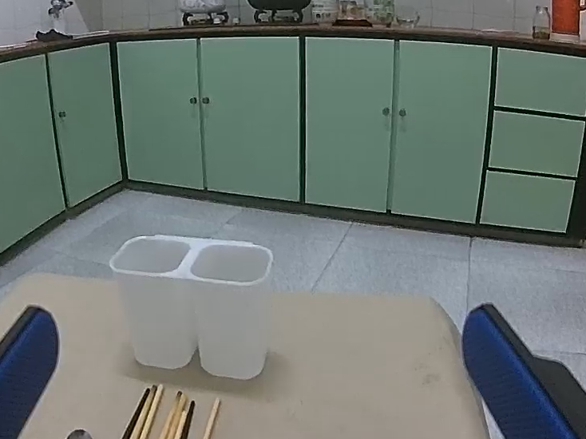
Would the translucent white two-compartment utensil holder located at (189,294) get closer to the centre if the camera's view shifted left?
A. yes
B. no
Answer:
A. yes
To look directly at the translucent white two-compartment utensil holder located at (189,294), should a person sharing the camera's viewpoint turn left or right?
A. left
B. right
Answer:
A. left
